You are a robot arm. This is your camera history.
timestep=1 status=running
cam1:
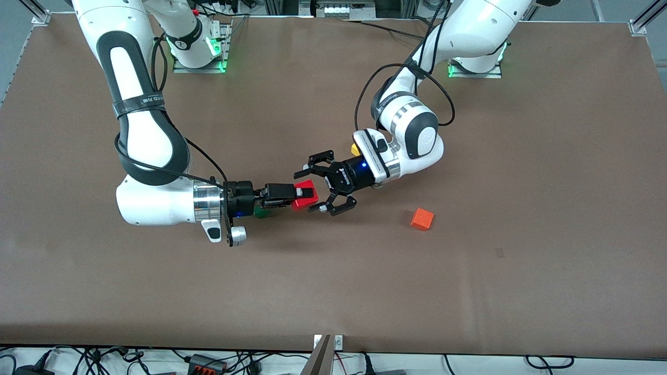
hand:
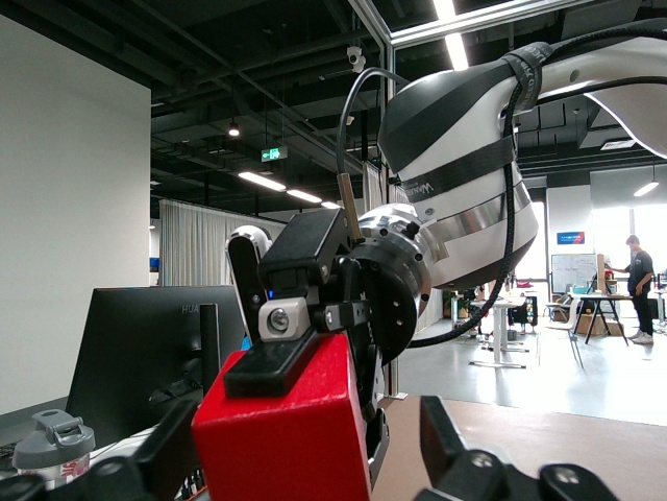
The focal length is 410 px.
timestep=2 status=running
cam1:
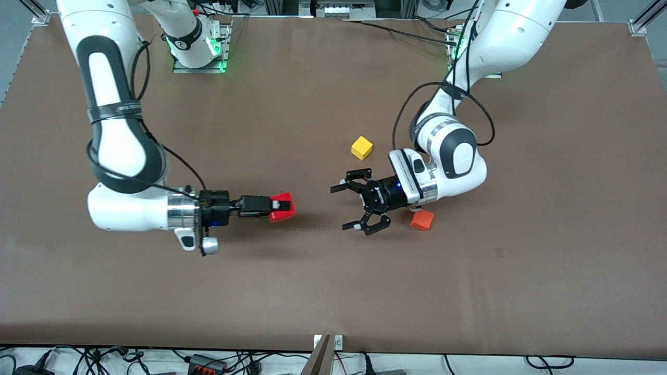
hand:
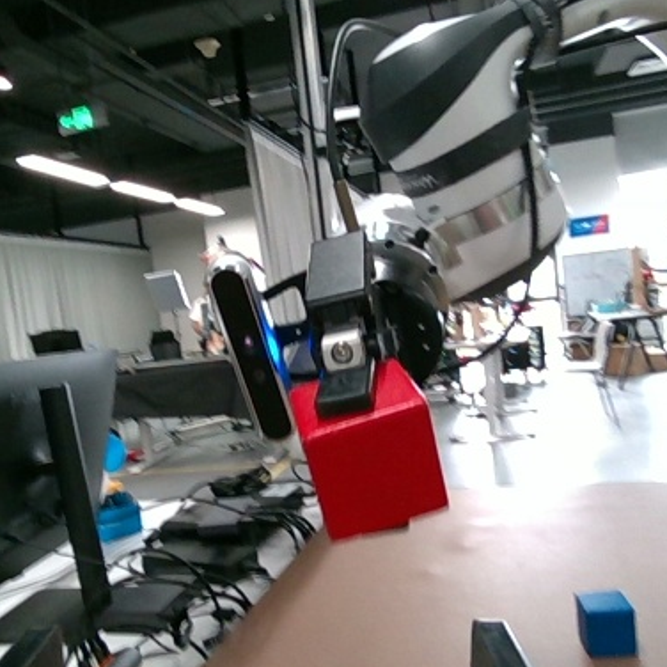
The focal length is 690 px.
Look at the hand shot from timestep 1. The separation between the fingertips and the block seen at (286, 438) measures 1.9 inches.
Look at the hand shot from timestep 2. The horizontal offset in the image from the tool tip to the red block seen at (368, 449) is 1.3 inches to the right.
